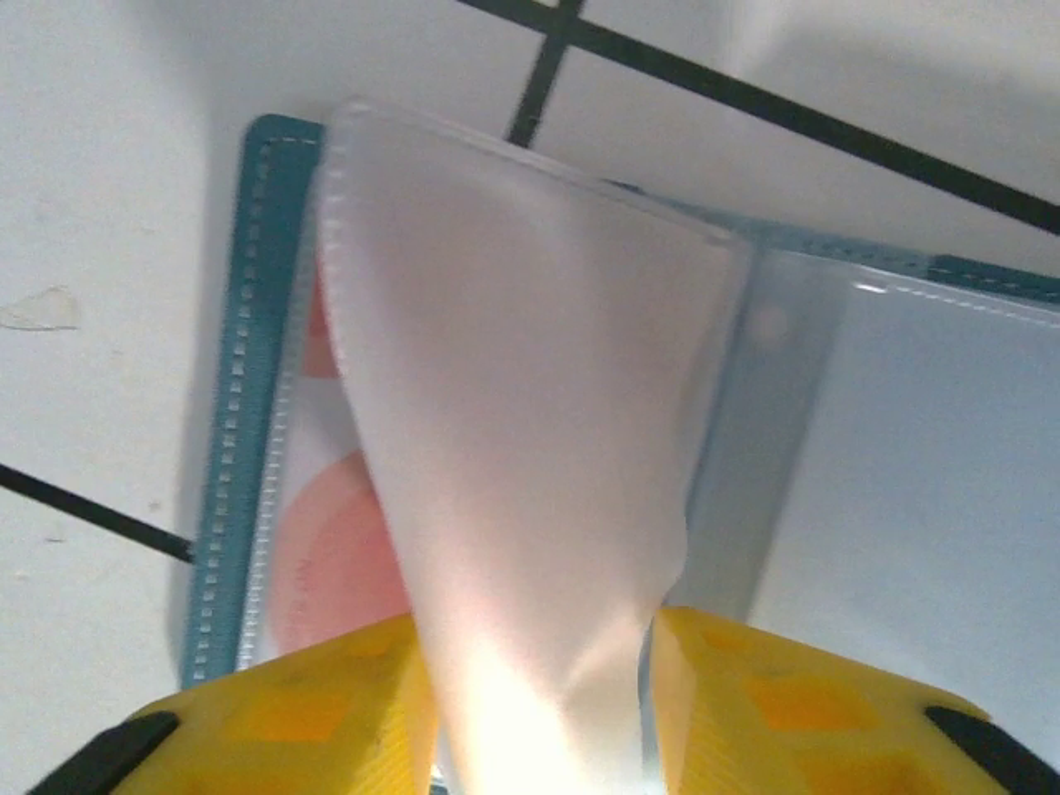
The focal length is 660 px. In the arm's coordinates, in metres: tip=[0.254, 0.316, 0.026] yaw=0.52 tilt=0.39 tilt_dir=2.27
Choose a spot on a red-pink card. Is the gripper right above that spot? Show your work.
Red-pink card: pixel (323, 563)
Where the gripper would land: (544, 643)
Gap right in the picture ≈ -0.037 m
Gap up in the picture ≈ 0.008 m
Picture right, in the arm's axes = (cos(yaw), sin(yaw)) = (cos(0.52), sin(0.52)) = (0.868, 0.497)
Picture up, in the arm's axes = (-sin(yaw), cos(yaw)) = (-0.497, 0.868)
Move = gap right · picture right + gap up · picture up = -0.037 · (0.868, 0.497) + 0.008 · (-0.497, 0.868) = (-0.036, -0.011) m
Goal = tip + move = (0.254, 0.316) + (-0.036, -0.011) = (0.218, 0.305) m
Distance to move = √((-0.036)² + (-0.011)²) = 0.038 m
Lined up (within 0.02 m)? 0.038 ≥ 0.02, so no
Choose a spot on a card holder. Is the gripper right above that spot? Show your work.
Card holder: pixel (229, 413)
Where the gripper would land: (544, 643)
Gap right in the picture ≈ -0.049 m
Gap up in the picture ≈ 0.033 m
Picture right, in the arm's axes = (cos(yaw), sin(yaw)) = (cos(0.52), sin(0.52)) = (0.868, 0.497)
Picture up, in the arm's axes = (-sin(yaw), cos(yaw)) = (-0.497, 0.868)
Move = gap right · picture right + gap up · picture up = -0.049 · (0.868, 0.497) + 0.033 · (-0.497, 0.868) = (-0.059, 0.004) m
Goal = tip + move = (0.254, 0.316) + (-0.059, 0.004) = (0.195, 0.320) m
Distance to move = √((-0.059)² + 0.004²) = 0.059 m
Lined up (within 0.02 m)? 0.059 ≥ 0.02, so no
